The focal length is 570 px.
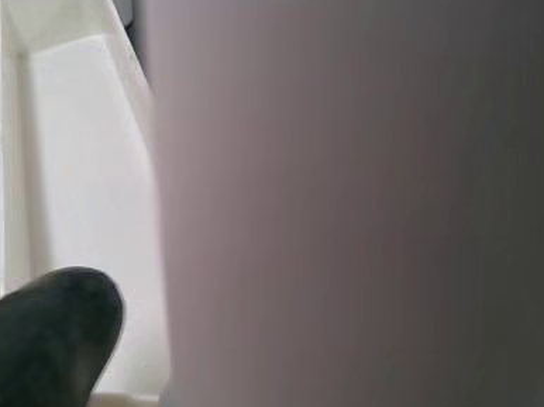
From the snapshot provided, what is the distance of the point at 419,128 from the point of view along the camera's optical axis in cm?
4.9

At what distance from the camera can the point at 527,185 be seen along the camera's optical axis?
0.05 m

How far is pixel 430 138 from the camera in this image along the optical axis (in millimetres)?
49

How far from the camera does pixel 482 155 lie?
0.157 feet

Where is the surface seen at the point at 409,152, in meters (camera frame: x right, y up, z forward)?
(0.012, 0.004, 0.050)

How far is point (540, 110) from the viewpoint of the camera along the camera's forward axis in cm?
4.6

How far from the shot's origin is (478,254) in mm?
51

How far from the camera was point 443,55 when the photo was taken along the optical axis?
46mm

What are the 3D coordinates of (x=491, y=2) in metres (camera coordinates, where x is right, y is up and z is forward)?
(0.017, 0.015, 0.045)

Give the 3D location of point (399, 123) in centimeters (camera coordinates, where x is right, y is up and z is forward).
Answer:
(1.1, 0.7, 4.9)

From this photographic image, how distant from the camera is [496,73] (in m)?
0.05

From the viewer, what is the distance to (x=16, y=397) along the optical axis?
58 mm
